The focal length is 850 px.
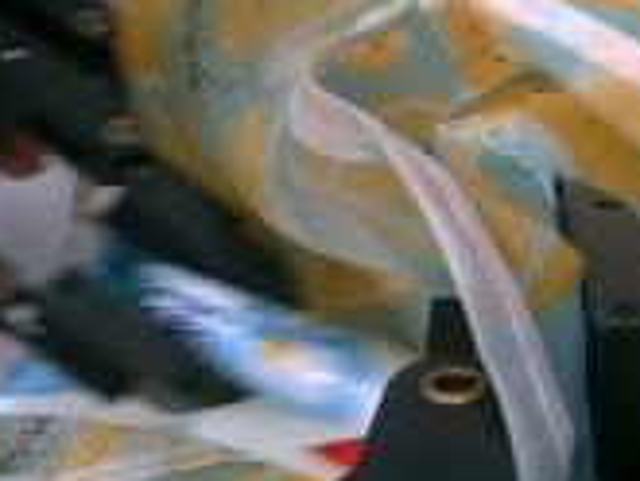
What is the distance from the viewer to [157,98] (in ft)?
0.573

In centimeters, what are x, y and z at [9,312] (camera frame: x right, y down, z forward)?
(-5.1, 1.2, 15.4)

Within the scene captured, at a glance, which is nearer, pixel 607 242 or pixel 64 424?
pixel 607 242

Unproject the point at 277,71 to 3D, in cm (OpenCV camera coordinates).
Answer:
(-0.7, -3.0, 14.9)

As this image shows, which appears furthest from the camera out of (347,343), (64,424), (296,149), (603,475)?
(64,424)

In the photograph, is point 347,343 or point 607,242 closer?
point 607,242

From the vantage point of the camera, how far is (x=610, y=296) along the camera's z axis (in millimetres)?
77

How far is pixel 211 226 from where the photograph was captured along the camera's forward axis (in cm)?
17.1

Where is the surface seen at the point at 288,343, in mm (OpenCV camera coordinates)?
(-5, 19, 166)

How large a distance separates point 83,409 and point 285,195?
8.4 centimetres

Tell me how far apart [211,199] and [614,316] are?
0.115 metres

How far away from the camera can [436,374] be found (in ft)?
0.240

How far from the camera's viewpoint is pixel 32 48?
0.171 meters

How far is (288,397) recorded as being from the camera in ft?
0.543

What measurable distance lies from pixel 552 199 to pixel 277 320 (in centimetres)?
7.6

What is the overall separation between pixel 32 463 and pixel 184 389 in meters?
0.065

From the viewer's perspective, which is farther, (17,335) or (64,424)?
(64,424)

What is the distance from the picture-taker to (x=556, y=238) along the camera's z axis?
8.9 cm

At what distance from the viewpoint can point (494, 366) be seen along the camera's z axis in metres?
0.073

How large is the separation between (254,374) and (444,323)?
3.30 inches

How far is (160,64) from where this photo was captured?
0.561 feet

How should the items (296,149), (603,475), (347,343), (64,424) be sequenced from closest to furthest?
(603,475), (296,149), (347,343), (64,424)

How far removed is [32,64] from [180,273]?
0.159ft
